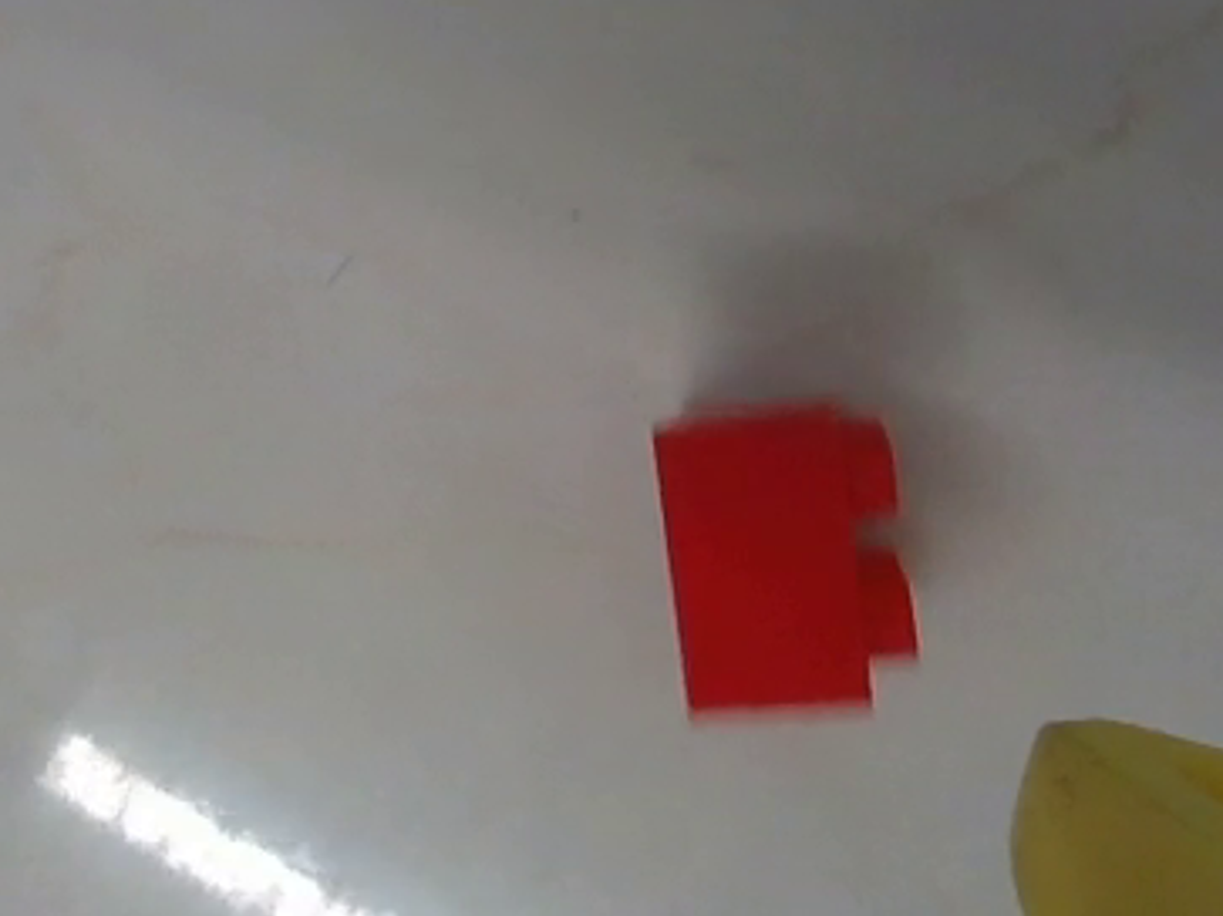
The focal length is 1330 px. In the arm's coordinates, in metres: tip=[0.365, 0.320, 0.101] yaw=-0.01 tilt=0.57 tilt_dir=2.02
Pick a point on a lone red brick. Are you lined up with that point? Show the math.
Lone red brick: pixel (783, 560)
Where the gripper would land: (608, 581)
Error right in the image ≈ 0.023 m
Error up in the image ≈ 0.009 m
Image right, in the arm's axes = (cos(yaw), sin(yaw)) = (cos(-0.01), sin(-0.01)) = (1.000, -0.010)
Image up, in the arm's axes = (-sin(yaw), cos(yaw)) = (0.010, 1.000)
Move = error right × image right + error up × image up = 0.023 × (1.000, -0.010) + 0.009 × (0.010, 1.000) = (0.023, 0.009) m
Goal = tip + move = (0.365, 0.320) + (0.023, 0.009) = (0.388, 0.329) m
Distance to move = √(0.023² + 0.009²) = 0.025 m
Lined up (within 0.02 m)? 0.025 ≥ 0.02, so no
